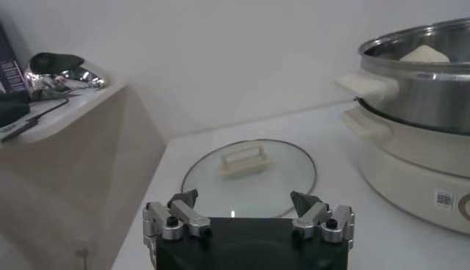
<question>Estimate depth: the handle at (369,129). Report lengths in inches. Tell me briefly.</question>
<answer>The handle at (369,129) sits 12.7 inches from the camera.</answer>
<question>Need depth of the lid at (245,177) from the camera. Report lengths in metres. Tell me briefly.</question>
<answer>In camera coordinates, the lid at (245,177) has a depth of 0.497 metres.</answer>
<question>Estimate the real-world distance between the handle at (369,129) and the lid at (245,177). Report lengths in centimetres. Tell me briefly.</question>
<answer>The handle at (369,129) and the lid at (245,177) sit about 25.5 centimetres from each other.</answer>
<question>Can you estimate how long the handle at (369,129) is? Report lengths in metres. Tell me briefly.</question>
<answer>The longest visible dimension of the handle at (369,129) is 0.077 metres.</answer>
